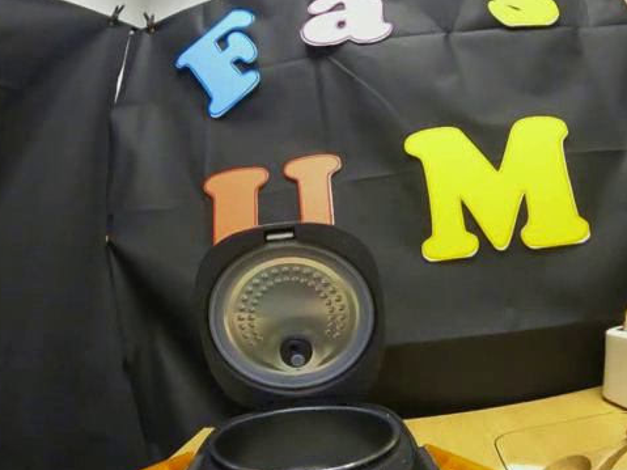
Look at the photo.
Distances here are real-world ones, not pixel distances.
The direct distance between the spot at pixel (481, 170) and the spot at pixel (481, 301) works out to 279 millimeters.
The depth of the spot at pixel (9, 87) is 768 millimeters.
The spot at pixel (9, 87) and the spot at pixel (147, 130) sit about 418 millimeters from each other.
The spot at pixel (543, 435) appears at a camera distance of 502 millimeters.
